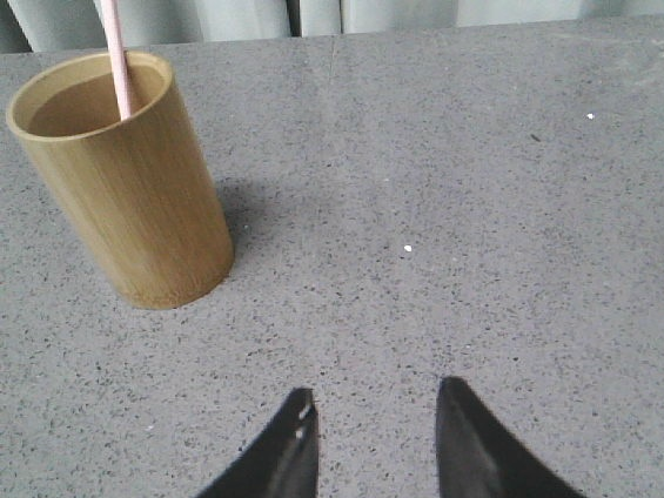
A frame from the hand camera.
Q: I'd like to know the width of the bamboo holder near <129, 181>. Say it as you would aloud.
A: eight centimetres
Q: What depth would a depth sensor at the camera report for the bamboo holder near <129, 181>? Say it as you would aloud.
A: twenty-eight centimetres
